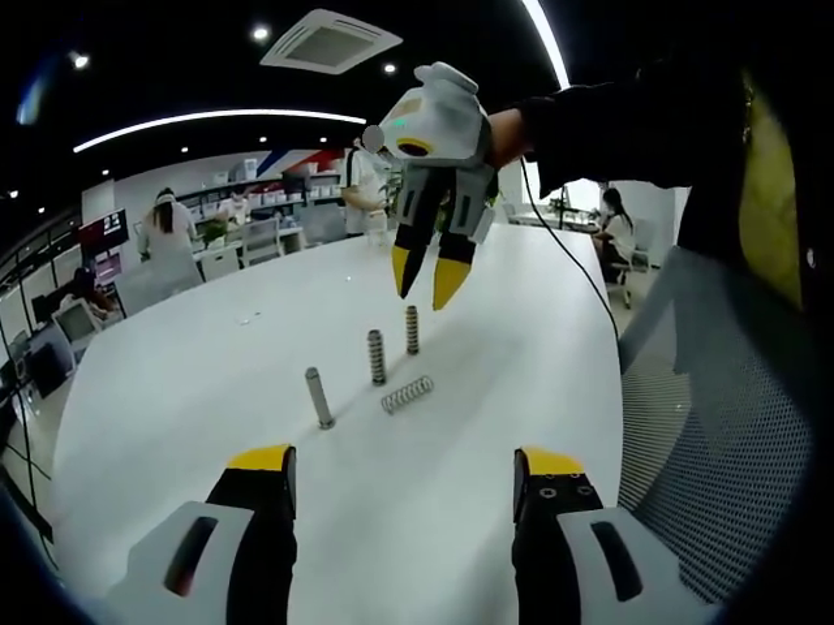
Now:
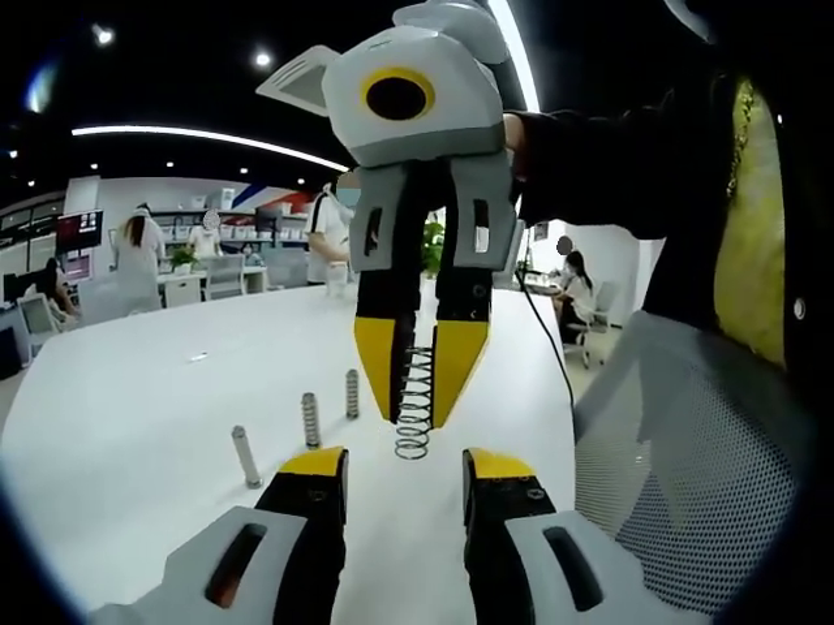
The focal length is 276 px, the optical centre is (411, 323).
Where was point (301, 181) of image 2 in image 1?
[324, 140]
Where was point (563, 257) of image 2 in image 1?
[600, 194]
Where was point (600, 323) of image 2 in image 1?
[639, 262]
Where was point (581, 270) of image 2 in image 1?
[619, 208]
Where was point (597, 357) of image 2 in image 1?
[637, 297]
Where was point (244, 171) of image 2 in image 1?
[263, 140]
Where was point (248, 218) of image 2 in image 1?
[275, 183]
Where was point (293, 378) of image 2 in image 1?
[350, 321]
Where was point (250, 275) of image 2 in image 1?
[287, 237]
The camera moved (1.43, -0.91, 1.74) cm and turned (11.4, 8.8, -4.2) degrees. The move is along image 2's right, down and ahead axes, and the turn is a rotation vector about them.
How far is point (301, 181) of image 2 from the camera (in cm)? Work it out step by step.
In image 1: (324, 140)
Lens distortion: too large to triangulate
Depth ≈ 516.5 cm
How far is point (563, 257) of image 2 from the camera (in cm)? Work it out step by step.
In image 1: (600, 194)
Lens distortion: too large to triangulate
Depth ≈ 283.1 cm
